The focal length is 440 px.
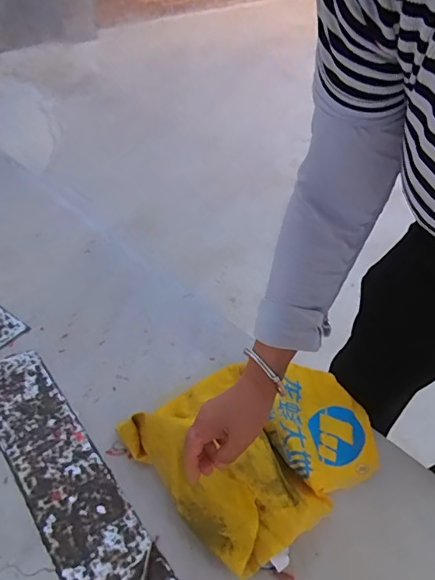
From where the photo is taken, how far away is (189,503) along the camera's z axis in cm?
51.5

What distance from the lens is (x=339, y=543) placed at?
21.06 inches

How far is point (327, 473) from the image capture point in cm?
59.2

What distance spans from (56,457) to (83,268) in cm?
40.4

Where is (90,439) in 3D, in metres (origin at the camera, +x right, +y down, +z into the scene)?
(-0.178, 0.208, 0.618)

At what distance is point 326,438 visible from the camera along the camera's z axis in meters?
0.626

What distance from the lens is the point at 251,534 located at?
492mm

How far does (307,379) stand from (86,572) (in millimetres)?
388

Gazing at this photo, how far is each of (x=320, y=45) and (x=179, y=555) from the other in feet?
1.741

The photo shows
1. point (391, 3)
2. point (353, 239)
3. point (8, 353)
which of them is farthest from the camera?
point (8, 353)

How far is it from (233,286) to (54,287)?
763 mm

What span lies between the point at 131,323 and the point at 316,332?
414 mm

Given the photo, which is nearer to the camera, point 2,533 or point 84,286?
point 2,533

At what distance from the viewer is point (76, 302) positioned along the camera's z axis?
82.1cm

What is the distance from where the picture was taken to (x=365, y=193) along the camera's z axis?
37.7 cm

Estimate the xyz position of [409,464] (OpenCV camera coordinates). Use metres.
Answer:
(0.265, 0.240, 0.607)

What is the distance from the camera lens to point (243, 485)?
54.7 centimetres

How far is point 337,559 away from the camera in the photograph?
52.3cm

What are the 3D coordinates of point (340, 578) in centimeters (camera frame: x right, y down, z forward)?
(14.2, 33.3, 50.9)

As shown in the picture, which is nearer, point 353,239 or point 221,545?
point 353,239

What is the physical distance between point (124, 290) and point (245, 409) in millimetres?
475

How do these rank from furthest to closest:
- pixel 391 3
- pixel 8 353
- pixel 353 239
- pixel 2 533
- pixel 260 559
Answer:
pixel 8 353, pixel 2 533, pixel 260 559, pixel 353 239, pixel 391 3

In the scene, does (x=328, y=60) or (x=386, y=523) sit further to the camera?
(x=386, y=523)
